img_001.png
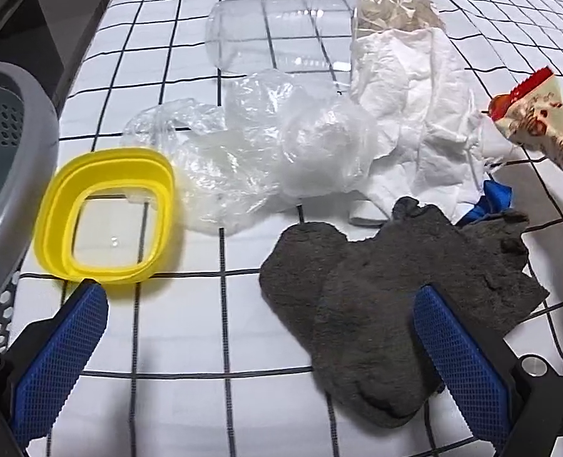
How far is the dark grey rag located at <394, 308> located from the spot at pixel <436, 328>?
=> 1.2 inches
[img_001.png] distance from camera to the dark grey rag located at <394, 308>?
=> 5.2 inches
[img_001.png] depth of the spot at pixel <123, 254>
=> 6.9 inches
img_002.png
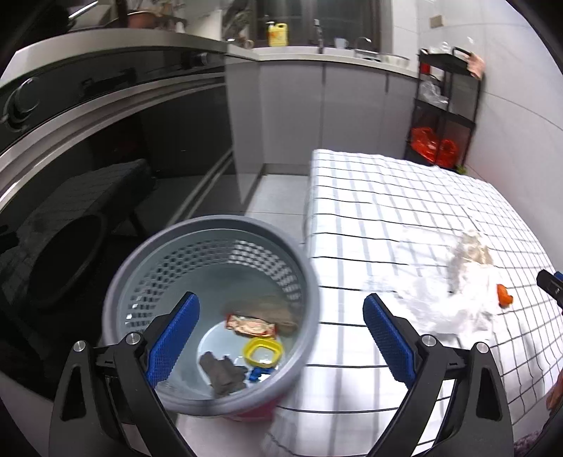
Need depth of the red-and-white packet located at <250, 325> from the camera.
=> 17.1 inches
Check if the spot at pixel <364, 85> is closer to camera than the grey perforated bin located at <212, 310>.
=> no
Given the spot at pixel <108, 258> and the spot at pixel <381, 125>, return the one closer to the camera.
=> the spot at pixel <108, 258>
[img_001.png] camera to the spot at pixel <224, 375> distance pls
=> 5.8 inches
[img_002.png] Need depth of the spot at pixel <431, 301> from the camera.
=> 7.3 inches
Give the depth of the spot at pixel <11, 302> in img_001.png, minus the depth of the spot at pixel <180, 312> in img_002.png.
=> 2.9 inches
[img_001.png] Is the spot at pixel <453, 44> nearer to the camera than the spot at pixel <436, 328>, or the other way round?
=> the spot at pixel <436, 328>
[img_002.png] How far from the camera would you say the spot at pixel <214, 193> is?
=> 25.8 inches
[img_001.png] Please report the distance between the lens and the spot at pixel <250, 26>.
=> 11.1 inches
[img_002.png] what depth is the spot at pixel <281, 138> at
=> 47.3 inches
